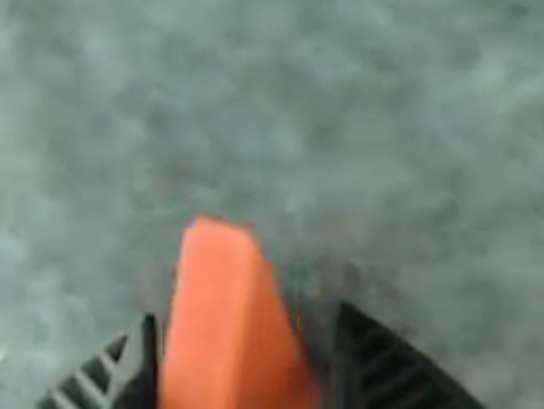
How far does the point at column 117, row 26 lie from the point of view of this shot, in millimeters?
102 mm

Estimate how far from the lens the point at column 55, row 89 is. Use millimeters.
103 mm

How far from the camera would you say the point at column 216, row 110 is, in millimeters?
105 mm

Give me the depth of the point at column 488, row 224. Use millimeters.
110 mm

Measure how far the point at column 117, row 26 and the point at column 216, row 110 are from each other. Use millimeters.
14 mm

